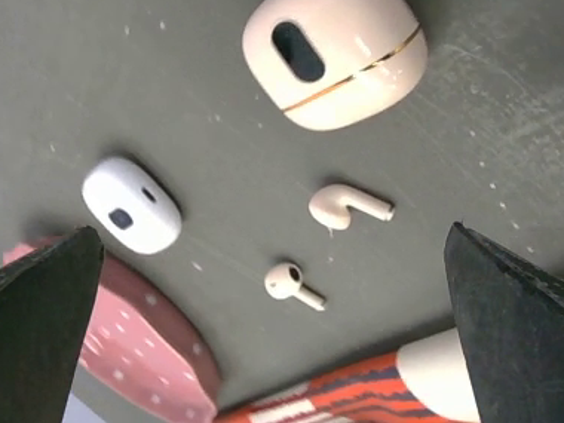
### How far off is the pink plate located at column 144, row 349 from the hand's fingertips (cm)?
Looks like 33.3 centimeters.

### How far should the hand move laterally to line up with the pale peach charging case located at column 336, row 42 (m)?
Just about 0.017 meters right.

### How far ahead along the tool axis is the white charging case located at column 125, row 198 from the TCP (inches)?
That'd be 3.3 inches.

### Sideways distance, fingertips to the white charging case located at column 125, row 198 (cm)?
From here, 7.4 centimeters left.

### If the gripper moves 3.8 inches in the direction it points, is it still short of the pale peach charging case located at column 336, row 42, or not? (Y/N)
N.

